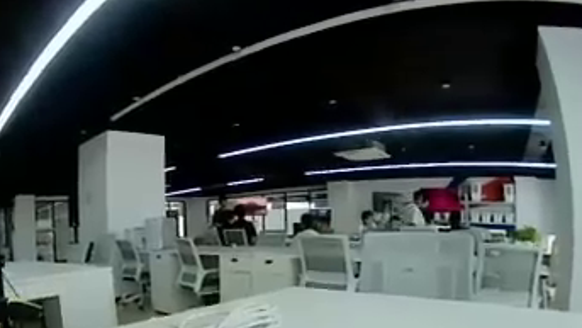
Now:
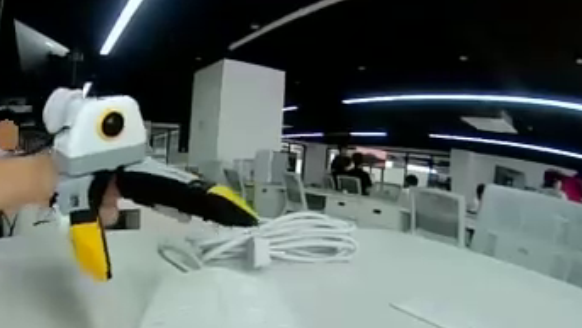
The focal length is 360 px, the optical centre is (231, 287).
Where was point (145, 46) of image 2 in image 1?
[32, 124]
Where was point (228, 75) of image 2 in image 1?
[111, 146]
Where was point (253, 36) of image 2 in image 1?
[134, 106]
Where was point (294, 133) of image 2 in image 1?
[174, 191]
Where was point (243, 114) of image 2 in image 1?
[129, 184]
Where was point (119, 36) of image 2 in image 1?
[10, 116]
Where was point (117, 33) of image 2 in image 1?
[9, 112]
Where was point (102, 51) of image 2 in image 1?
out of view
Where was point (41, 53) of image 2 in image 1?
out of view
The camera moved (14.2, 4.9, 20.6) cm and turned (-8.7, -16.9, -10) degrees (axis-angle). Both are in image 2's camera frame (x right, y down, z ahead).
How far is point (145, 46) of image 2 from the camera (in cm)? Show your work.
Match in image 1: (32, 124)
Lens distortion: too large to triangulate
Depth by eye ≈ 401.8 cm
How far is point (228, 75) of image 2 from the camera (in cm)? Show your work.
Match in image 1: (111, 146)
Lens distortion: too large to triangulate
Depth by eye ≈ 416.7 cm
